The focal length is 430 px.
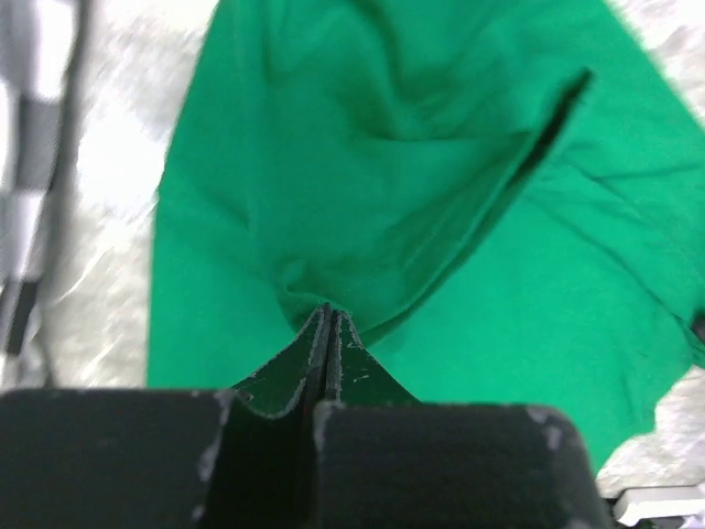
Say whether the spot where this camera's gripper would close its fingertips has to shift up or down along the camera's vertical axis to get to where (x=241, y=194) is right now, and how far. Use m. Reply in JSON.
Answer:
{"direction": "up", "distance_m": 0.056}

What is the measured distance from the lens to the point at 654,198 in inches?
12.32

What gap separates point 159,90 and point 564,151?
0.241 m

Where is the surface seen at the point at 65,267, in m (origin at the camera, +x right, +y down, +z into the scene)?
(-0.150, 0.000, 0.225)

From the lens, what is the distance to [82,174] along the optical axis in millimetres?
208

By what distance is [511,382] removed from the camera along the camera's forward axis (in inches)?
14.30

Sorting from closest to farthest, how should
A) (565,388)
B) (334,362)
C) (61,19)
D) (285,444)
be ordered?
(285,444) < (334,362) < (61,19) < (565,388)

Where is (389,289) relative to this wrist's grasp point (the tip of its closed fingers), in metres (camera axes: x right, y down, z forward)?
(0.030, -0.004, 0.118)

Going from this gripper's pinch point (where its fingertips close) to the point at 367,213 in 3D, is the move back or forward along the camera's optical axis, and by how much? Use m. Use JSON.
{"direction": "forward", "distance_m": 0.105}

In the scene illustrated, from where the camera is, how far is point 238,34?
0.196 metres

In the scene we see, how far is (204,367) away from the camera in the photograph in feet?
0.889

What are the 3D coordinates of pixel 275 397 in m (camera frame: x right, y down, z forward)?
(-0.013, 0.023, 0.075)

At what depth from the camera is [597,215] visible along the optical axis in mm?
308

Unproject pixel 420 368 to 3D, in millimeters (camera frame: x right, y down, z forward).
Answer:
(53, 77, 328)

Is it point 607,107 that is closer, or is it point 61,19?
point 61,19

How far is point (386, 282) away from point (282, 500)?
20.9cm

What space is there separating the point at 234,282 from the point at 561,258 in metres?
0.234

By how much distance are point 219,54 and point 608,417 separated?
455 mm

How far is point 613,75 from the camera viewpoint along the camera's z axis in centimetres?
26.0

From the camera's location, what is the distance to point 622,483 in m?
0.513

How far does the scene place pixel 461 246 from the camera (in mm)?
273

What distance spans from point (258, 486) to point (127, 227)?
0.210m

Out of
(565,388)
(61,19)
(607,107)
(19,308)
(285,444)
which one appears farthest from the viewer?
(565,388)

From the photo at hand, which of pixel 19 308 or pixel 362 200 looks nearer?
pixel 19 308

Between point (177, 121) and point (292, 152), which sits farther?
point (292, 152)

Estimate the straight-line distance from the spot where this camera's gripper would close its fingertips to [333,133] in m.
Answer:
0.122

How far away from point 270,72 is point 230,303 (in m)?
0.130
